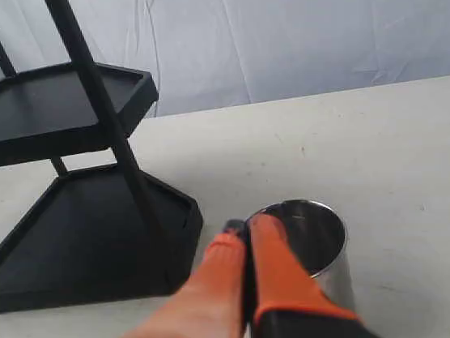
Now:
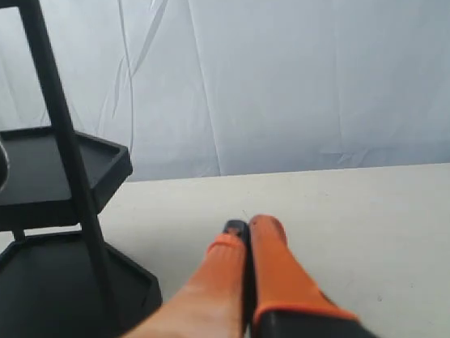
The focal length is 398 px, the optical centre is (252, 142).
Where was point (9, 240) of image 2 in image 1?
[53, 176]
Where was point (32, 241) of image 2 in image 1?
[75, 175]
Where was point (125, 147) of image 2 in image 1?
[149, 74]
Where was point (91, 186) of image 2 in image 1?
[116, 111]
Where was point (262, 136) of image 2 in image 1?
[290, 59]
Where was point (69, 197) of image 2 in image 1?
[95, 122]
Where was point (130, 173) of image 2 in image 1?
[156, 98]
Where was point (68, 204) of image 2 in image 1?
[97, 131]
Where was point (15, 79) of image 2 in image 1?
[36, 20]
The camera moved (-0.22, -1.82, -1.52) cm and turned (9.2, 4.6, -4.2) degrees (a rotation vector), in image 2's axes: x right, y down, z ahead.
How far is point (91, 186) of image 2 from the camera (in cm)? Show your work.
In image 1: (116, 111)
Lens distortion: small
Without the rotation = (116, 111) rotated by (-9.2, -4.6, 4.2) degrees = (80, 164)
Parallax in y = 164 - 186 = -22 px
Pixels from centre = 164 - 142 = 22 px
Depth = (focal length * move down - pixels from centre * move ahead) / parallax = (398 * (-1.82) - 22 * (-1.52)) / (-22) = (-724.36 - (-33.44)) / (-22) = -690.92 / (-22) = 31.4 cm
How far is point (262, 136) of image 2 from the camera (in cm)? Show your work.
In image 1: (290, 59)
Lens distortion: small
Without the rotation = (290, 59) rotated by (-9.2, -4.6, 4.2) degrees = (261, 126)
Parallax in y = 126 - 136 = -10 px
Pixels from centre = 126 - 142 = -16 px
Depth = (focal length * move down - pixels from centre * move ahead) / parallax = (398 * (-1.82) - (-16) * (-1.52)) / (-10) = (-724.36 - 24.32) / (-10) = -748.68 / (-10) = 74.9 cm
